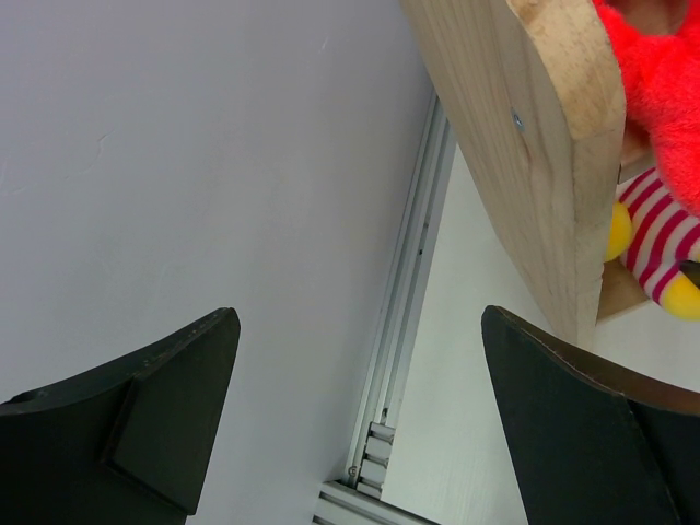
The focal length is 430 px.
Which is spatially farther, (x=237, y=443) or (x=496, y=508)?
(x=496, y=508)

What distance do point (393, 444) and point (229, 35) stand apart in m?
0.491

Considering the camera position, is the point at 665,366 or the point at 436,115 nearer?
the point at 665,366

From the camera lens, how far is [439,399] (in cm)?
53.9

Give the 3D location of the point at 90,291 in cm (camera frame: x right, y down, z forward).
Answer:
(-18.1, 1.9, 28.9)

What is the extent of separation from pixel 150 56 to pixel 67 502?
0.323 metres

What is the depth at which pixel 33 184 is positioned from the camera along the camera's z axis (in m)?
0.255

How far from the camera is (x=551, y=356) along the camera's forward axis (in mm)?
96

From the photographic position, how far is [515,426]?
118mm

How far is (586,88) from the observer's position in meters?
0.099

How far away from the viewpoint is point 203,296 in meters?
0.372

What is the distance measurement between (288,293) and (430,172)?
34.1 cm

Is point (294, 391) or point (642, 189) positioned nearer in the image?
point (642, 189)

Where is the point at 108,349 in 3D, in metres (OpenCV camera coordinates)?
(-0.176, 0.062, 0.302)

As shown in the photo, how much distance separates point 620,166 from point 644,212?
151 mm

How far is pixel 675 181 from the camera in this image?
0.109 m

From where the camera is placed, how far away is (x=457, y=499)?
1.612 feet

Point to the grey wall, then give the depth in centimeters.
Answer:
(164, 164), 32.7 centimeters
